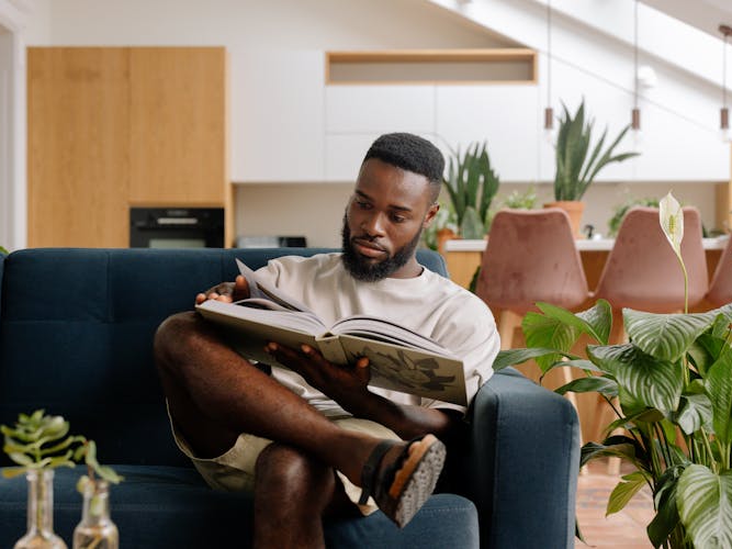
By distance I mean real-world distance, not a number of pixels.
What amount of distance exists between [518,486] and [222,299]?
596mm

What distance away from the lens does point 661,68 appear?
256 inches

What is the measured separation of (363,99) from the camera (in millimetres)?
6430

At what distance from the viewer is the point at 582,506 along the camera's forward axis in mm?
3148

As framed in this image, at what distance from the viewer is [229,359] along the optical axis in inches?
59.5

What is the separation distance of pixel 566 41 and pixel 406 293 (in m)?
5.00

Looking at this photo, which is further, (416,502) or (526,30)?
(526,30)

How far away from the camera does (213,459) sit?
5.35 feet

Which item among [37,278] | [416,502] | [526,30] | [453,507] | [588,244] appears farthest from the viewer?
[526,30]

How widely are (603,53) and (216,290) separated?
5325 mm

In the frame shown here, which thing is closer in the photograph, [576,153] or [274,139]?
[576,153]

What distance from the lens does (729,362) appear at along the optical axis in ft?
5.55

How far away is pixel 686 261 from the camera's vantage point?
3.68m

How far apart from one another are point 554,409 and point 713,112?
5.43m

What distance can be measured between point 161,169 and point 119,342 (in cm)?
433

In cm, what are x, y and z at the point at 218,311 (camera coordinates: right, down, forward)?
(-23, 6, 143)

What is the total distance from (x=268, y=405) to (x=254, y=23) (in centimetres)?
568

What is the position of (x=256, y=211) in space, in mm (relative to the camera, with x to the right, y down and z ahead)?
(-800, -460, 6783)

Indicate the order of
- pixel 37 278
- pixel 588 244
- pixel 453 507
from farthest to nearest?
pixel 588 244, pixel 37 278, pixel 453 507

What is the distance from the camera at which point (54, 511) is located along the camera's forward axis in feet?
5.07

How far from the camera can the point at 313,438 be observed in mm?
1415

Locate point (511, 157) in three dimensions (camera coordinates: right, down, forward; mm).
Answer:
(1002, -803, 6406)

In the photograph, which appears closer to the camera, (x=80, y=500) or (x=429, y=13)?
(x=80, y=500)
